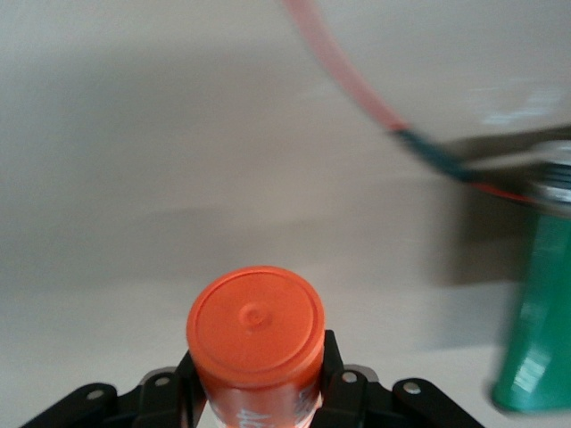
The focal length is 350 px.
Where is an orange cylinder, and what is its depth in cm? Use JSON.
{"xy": [256, 323], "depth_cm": 11.2}
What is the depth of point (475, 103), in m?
0.188
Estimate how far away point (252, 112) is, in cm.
19.0
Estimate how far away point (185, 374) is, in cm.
12.1
